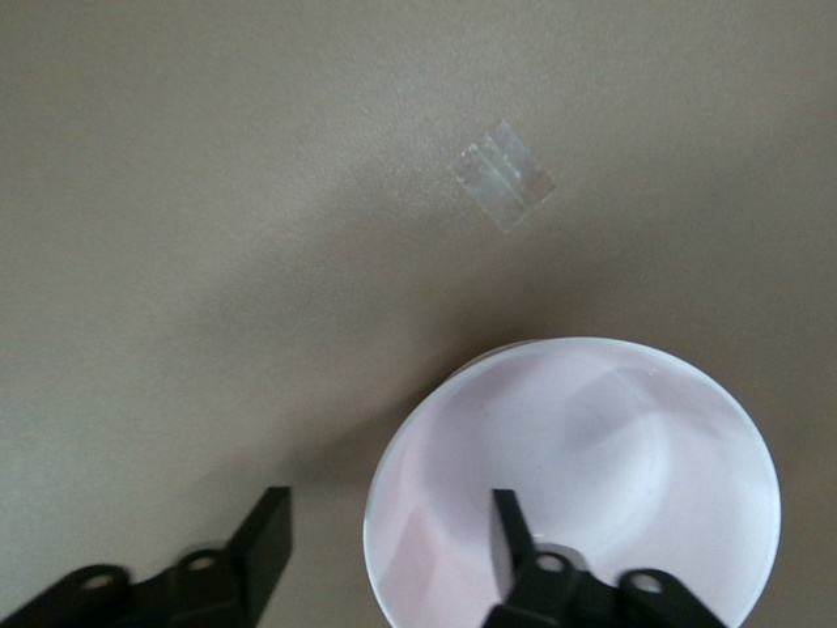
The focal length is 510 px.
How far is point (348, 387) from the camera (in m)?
0.183
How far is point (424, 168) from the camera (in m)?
0.168
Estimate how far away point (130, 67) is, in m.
0.162
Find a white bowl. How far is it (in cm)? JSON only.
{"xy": [634, 463], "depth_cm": 18.7}
